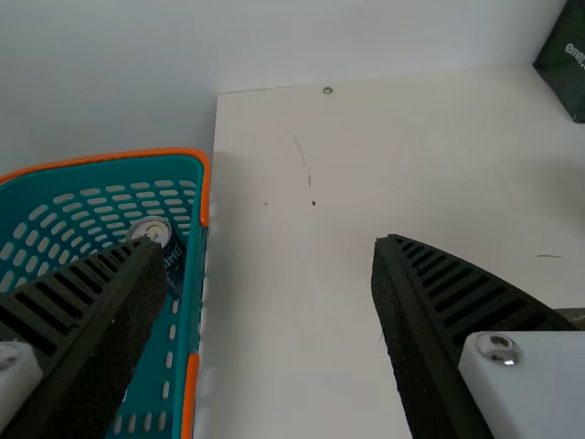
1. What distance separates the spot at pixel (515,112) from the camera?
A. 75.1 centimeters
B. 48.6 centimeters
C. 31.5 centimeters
B
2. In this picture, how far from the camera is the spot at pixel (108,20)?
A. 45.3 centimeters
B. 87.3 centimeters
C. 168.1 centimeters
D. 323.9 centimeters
A
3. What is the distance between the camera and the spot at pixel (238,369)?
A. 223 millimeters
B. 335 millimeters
B
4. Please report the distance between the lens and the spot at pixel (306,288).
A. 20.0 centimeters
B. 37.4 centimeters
B
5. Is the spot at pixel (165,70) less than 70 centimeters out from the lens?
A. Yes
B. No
A
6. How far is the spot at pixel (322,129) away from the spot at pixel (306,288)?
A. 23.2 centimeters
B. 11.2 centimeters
A
